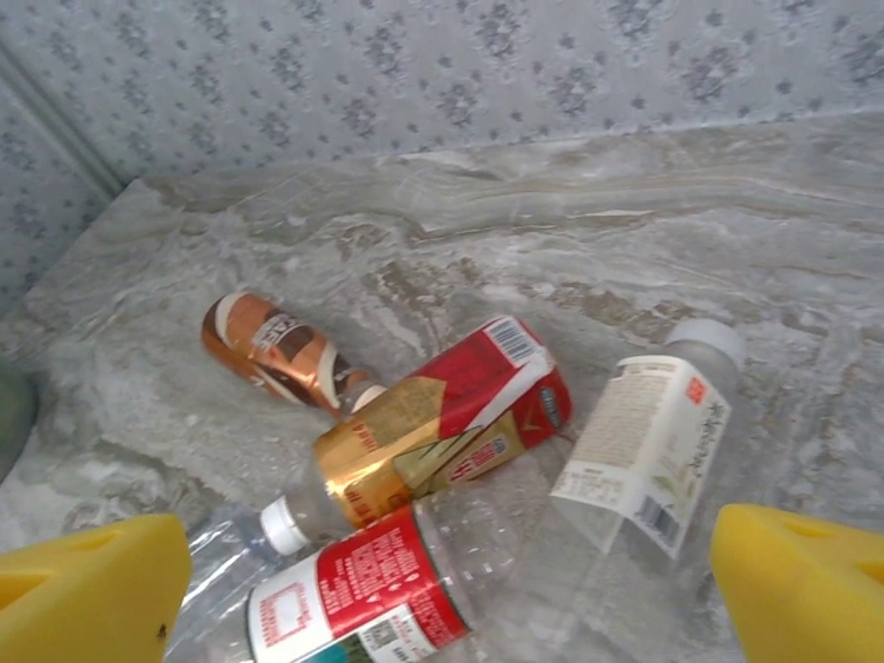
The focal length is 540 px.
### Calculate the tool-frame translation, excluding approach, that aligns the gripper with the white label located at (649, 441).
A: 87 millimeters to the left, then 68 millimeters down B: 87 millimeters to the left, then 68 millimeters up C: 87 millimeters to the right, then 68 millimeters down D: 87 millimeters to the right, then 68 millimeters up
C

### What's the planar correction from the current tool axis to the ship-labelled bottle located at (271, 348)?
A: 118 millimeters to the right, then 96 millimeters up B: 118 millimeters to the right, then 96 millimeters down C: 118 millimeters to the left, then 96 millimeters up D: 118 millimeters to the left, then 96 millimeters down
D

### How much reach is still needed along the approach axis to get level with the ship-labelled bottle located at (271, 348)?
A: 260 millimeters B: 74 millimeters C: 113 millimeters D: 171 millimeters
A

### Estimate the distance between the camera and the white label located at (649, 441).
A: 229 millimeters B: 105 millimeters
A

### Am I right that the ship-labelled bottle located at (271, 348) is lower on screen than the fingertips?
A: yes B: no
B

